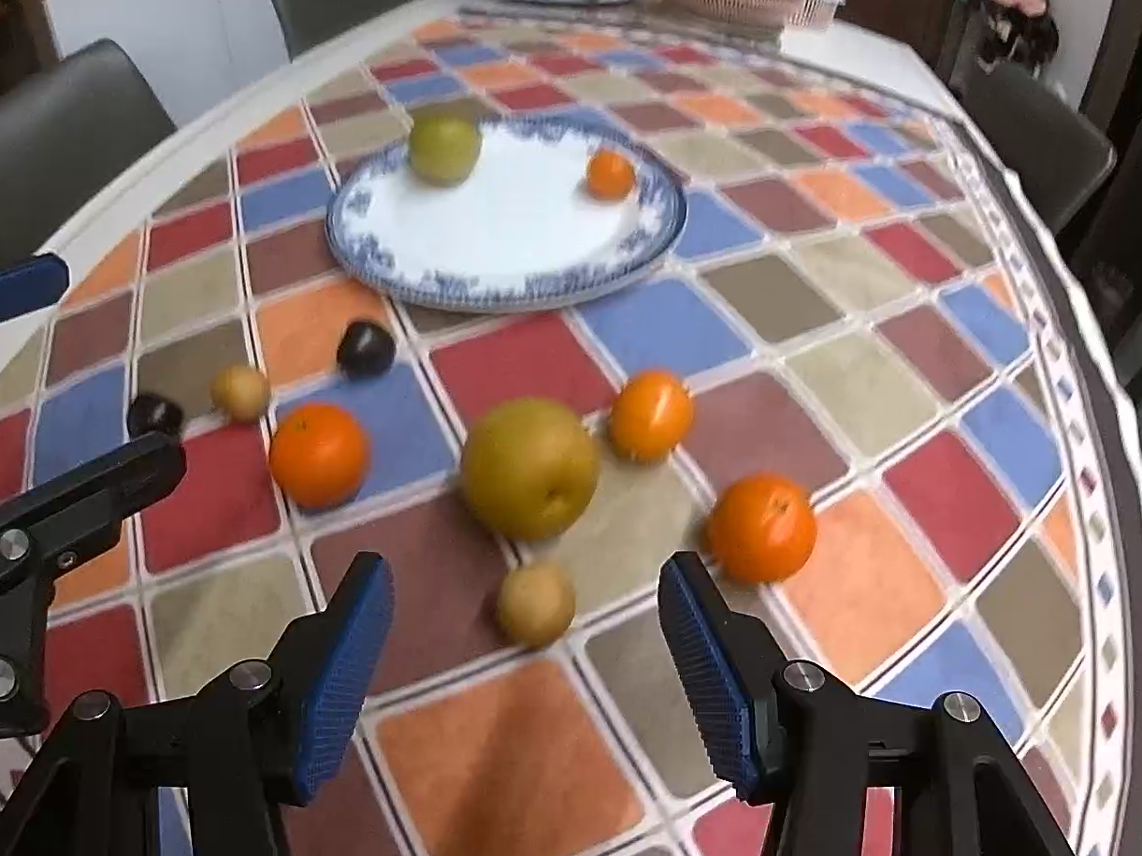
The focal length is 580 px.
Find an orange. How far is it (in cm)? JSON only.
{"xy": [317, 455], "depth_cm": 20.0}
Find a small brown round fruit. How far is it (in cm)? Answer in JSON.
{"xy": [535, 602], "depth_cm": 17.4}
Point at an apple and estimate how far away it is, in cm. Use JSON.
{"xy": [529, 467], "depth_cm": 18.1}
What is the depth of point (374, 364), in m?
0.249
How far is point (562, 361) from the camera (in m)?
0.264
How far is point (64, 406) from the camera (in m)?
0.251
